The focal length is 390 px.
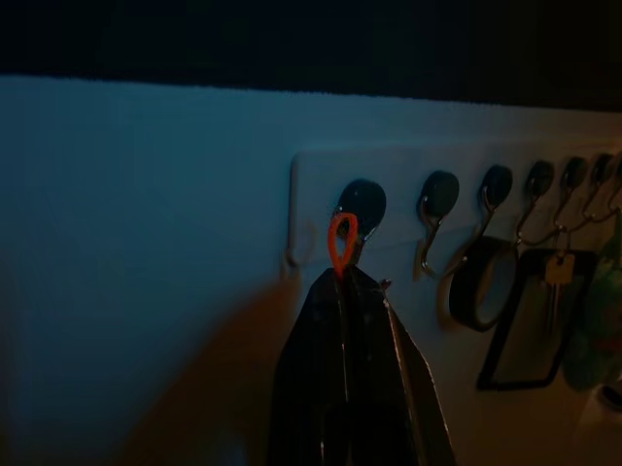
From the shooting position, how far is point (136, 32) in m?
0.090

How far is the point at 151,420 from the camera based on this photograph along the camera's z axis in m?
0.117

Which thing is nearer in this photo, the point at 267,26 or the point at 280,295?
the point at 267,26

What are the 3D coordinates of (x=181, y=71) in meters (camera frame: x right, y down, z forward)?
(-0.032, -0.041, 0.096)

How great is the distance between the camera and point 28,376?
9.4 centimetres

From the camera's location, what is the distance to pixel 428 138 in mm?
149

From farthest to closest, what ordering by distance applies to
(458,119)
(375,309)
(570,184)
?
(570,184) > (458,119) > (375,309)

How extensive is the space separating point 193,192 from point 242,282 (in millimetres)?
33

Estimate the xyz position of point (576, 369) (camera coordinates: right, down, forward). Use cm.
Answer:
(19.8, 9.9, 28.5)

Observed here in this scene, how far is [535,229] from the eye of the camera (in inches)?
8.83

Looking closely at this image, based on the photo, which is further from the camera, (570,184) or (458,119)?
(570,184)

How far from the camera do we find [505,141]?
179 millimetres

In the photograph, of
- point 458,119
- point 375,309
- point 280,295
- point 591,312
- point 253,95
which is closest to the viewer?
point 375,309

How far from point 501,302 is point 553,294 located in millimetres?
79

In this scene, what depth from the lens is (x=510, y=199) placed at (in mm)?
195

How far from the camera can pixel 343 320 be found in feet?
0.279

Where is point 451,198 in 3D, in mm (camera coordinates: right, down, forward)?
(57, -15, 156)

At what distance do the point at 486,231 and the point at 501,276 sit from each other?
0.076 feet

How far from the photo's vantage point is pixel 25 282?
88mm

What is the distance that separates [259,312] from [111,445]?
57mm

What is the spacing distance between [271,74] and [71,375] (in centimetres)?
9.6

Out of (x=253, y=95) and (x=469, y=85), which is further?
(x=469, y=85)

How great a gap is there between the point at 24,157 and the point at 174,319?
5.4 cm
